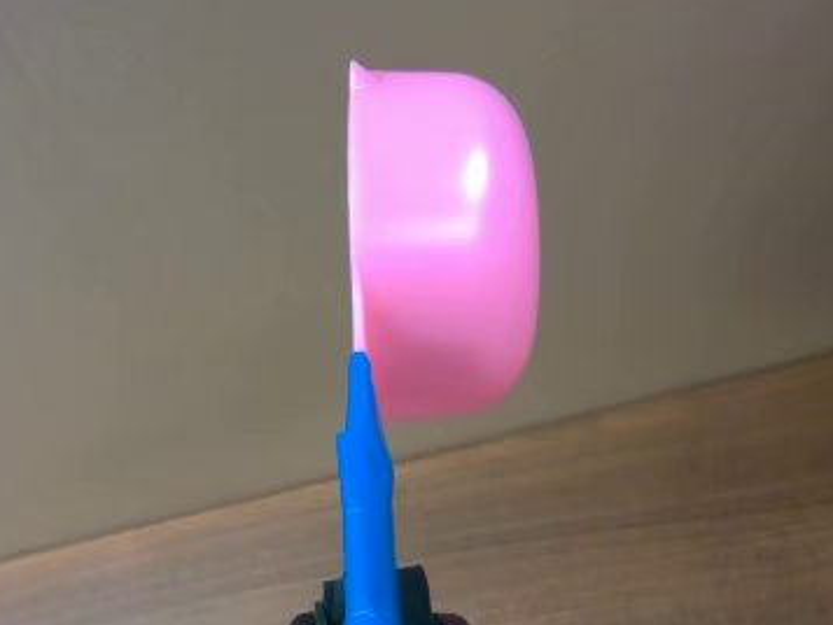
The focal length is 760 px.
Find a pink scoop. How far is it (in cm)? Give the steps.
Pixel: (435, 152)
Endpoints: (443, 73), (443, 416)
Size in pixels = 416 - 73 = 343 px
Actual size ≈ 6.5 cm
Depth = focal length · actual size / size in pixels = 760 · 6.5 / 343 = 14.4 cm
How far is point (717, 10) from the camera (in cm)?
41.6
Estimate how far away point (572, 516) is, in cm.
57.5
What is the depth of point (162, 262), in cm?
51.8
